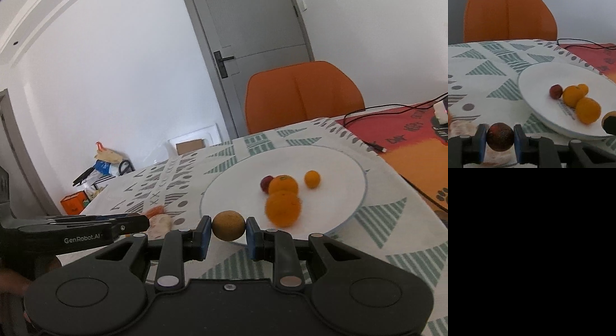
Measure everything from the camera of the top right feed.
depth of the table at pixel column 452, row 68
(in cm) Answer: 34.9 cm
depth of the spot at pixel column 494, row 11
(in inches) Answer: 29.0 in
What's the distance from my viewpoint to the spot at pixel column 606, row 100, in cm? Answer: 33.5 cm
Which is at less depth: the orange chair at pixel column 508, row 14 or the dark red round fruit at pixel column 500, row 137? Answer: the dark red round fruit
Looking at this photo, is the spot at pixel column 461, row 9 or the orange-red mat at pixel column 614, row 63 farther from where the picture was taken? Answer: the spot at pixel column 461, row 9
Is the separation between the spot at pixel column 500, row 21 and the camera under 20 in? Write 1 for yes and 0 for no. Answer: 0
